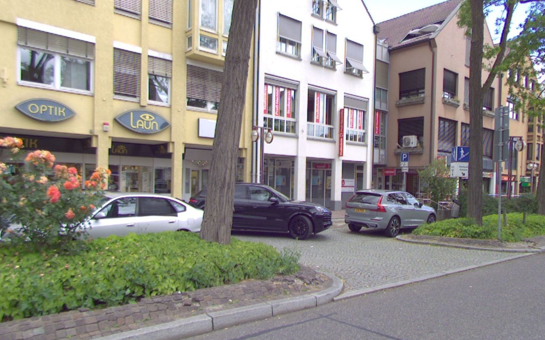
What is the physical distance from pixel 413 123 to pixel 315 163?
1066 cm

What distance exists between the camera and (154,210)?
31.1 feet

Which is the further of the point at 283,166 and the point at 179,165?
the point at 283,166

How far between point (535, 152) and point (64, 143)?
128 feet

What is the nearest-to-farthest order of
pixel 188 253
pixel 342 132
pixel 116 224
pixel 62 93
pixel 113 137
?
1. pixel 188 253
2. pixel 116 224
3. pixel 62 93
4. pixel 113 137
5. pixel 342 132

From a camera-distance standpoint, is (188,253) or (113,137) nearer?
(188,253)

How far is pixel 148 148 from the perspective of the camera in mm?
20186

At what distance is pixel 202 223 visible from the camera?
23.5ft

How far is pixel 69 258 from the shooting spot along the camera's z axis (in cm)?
501

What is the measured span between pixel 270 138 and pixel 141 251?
13.8 meters

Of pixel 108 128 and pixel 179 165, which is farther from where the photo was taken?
pixel 179 165

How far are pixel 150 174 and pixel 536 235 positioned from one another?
1658 cm

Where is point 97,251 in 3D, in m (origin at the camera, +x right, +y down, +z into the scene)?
(-2.24, 1.02, 5.37)

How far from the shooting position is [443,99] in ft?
93.4

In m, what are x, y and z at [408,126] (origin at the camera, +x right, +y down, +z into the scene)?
(9.82, -3.02, 29.87)

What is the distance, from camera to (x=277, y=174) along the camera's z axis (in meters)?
26.2

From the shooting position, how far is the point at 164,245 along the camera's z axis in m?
5.89

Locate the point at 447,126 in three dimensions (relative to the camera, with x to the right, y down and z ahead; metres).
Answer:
(13.06, -3.12, 30.96)

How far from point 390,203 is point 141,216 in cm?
908

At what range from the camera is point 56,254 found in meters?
5.16

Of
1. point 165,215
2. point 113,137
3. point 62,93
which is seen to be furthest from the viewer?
point 113,137

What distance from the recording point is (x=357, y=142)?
1045 inches

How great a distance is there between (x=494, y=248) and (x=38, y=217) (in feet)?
35.5
